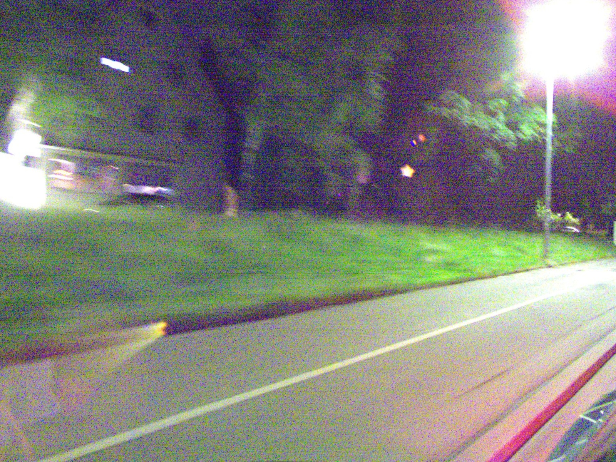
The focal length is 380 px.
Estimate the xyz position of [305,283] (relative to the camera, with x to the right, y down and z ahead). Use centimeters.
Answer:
(-4, 91, 690)

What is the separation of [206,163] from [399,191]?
36.5 feet

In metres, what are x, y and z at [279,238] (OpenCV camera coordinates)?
(-0.60, 0.16, 7.94)

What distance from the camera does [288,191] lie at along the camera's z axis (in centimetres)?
2138

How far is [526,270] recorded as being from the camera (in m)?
12.5

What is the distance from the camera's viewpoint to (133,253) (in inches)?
247

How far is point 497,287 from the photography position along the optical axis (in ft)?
29.6

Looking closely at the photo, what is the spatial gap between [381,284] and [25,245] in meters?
6.16

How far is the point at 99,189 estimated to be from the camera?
59.9 ft

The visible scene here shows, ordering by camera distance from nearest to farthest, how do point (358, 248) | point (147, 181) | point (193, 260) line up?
point (193, 260)
point (358, 248)
point (147, 181)

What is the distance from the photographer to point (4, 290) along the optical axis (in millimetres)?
4395

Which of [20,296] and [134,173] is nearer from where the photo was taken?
[20,296]

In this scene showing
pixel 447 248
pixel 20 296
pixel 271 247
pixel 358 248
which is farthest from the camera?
pixel 447 248

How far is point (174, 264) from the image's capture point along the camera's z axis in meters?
6.47

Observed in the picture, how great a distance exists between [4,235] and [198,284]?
3.59m

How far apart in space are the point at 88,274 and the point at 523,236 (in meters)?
19.0

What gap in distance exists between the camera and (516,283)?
384 inches

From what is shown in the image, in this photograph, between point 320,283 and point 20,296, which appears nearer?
point 20,296

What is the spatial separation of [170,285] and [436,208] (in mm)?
20790

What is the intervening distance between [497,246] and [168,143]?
54.4 feet

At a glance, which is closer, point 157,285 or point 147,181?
point 157,285

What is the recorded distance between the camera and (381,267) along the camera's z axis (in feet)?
29.2

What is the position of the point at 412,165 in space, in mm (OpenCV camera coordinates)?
(4843, -2936, 18116)
